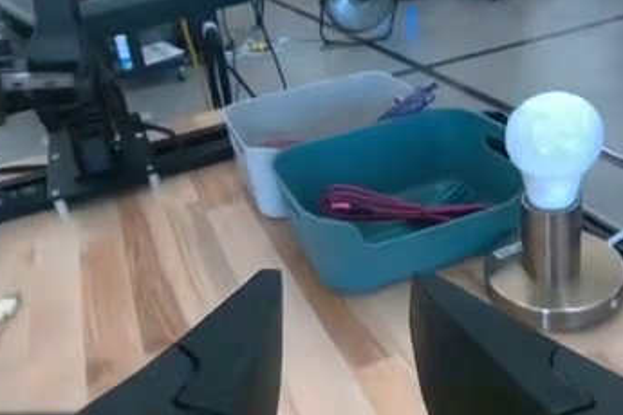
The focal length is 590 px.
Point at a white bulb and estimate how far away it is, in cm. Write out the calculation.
Location: (553, 138)
Edges: (554, 92), (554, 210)
Apparent size = 210 - 92 = 118 px
True size ≈ 7.8 cm
Depth = focal length × true size / apparent size = 590 × 7.8 / 118 = 39.0 cm
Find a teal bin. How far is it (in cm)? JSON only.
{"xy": [412, 152], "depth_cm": 56.7}
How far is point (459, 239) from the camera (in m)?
0.459
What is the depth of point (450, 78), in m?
3.236
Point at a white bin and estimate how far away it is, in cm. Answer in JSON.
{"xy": [324, 109], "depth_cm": 67.5}
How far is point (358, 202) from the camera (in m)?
0.512
